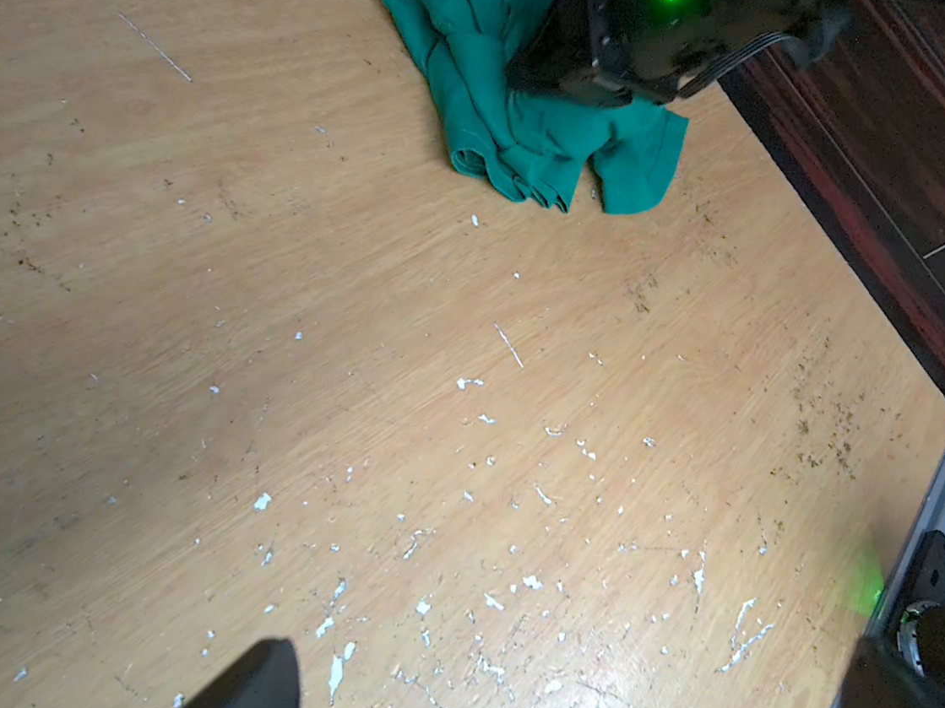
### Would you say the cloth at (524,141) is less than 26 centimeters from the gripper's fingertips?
no

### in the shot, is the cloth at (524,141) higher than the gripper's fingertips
yes

